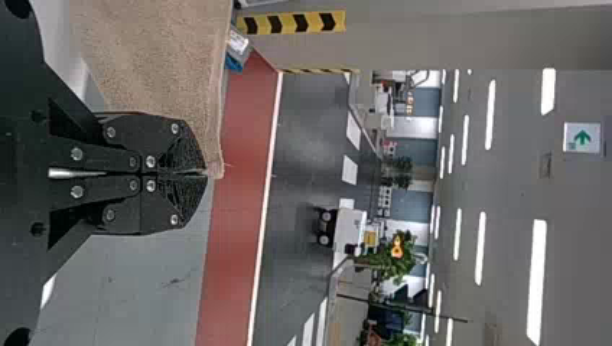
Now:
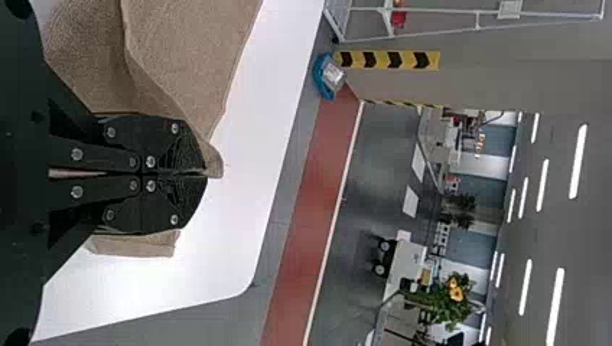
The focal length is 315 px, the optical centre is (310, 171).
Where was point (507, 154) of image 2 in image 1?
[435, 115]
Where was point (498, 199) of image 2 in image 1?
[431, 158]
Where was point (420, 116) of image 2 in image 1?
[349, 84]
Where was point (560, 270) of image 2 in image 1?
[482, 215]
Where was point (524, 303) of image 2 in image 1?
[457, 249]
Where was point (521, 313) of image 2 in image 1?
[456, 259]
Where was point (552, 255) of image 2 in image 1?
[476, 202]
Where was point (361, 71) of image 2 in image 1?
[268, 37]
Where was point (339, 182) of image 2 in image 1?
[266, 159]
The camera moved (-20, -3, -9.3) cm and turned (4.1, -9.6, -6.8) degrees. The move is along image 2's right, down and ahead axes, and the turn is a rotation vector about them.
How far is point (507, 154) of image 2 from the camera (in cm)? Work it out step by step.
Match in image 1: (435, 115)
Lens distortion: small
Without the rotation = (435, 115) rotated by (-4.1, 9.6, 6.8) degrees = (505, 154)
Shift in x = 505 - 507 = -2 px, too small to triangulate
Estimated depth ~ 1328.2 cm
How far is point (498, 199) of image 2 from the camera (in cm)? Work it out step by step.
Match in image 1: (431, 158)
Lens distortion: small
Without the rotation = (431, 158) rotated by (-4.1, 9.6, 6.8) degrees = (496, 199)
Shift in x = 496 - 498 = -2 px, too small to triangulate
Estimated depth ~ 1337.3 cm
